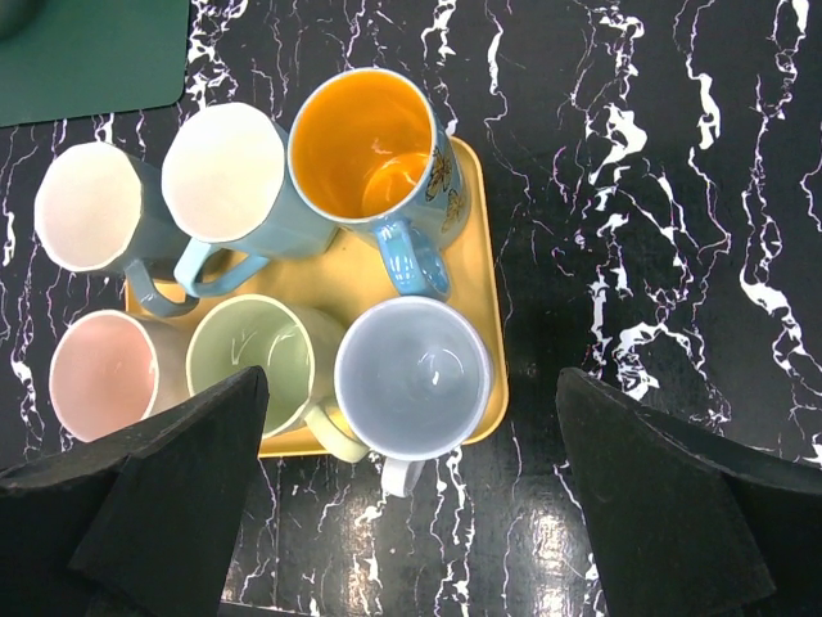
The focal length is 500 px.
Counting pixel columns from the left edge, does the pink mug @ (x=118, y=363) come before the middle column?
Answer:
Yes
To bring the pink mug @ (x=118, y=363) and the gripper together by moving only the pink mug @ (x=118, y=363), which way should it go in the camera view: right or left?
Answer:
Right
